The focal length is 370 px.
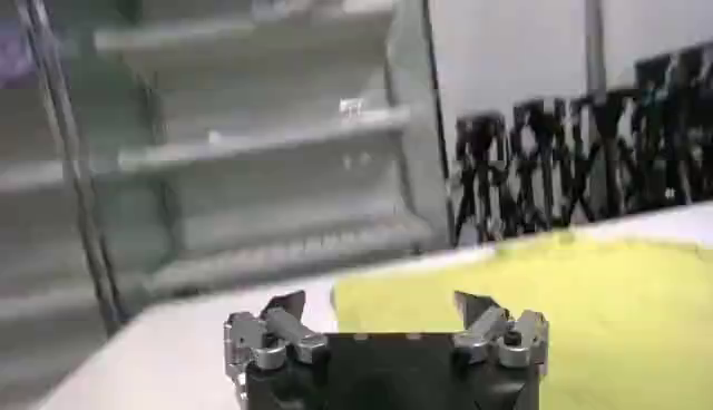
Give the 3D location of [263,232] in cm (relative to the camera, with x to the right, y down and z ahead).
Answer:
(-28.4, 6.8, 111.1)

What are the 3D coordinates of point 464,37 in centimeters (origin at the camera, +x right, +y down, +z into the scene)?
(47.1, -76.2, 161.8)

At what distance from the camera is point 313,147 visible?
142.7 cm

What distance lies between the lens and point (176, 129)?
4.537ft

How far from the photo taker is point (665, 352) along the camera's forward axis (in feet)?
0.962

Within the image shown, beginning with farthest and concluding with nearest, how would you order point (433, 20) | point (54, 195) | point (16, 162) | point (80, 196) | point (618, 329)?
1. point (433, 20)
2. point (54, 195)
3. point (16, 162)
4. point (80, 196)
5. point (618, 329)

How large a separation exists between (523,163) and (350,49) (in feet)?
2.573

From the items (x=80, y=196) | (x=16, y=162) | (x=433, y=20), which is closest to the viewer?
(x=80, y=196)

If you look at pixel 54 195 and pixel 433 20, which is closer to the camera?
pixel 54 195

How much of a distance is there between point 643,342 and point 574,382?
0.087 meters

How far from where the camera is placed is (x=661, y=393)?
251 millimetres

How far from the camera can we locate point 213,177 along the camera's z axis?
4.615ft

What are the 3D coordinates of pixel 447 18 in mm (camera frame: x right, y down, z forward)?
(390, -831, 1589)

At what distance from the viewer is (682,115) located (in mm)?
1344

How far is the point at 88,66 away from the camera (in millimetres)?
1006

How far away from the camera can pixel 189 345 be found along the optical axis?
16.23 inches

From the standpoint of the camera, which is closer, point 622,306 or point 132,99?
point 622,306

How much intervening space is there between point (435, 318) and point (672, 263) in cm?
30.2

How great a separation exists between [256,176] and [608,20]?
1774mm

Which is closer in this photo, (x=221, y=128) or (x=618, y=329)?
(x=618, y=329)

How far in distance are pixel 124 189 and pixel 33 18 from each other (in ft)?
1.476

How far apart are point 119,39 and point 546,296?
130.5 centimetres

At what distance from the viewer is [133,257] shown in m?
1.053
